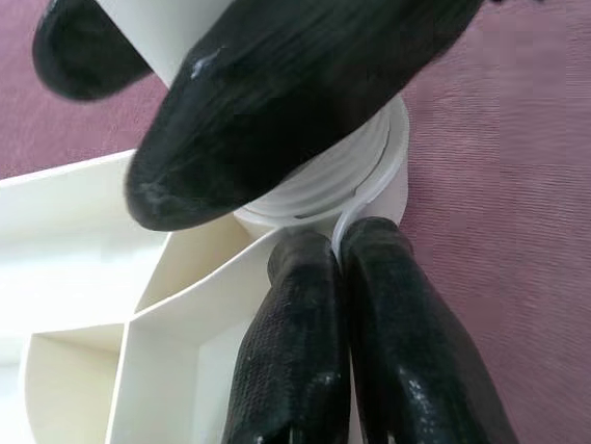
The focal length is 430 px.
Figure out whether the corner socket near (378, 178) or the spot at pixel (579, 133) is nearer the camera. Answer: The corner socket near (378, 178).
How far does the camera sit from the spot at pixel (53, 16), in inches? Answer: 3.8 inches.
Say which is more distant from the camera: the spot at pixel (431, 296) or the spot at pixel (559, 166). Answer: The spot at pixel (559, 166).
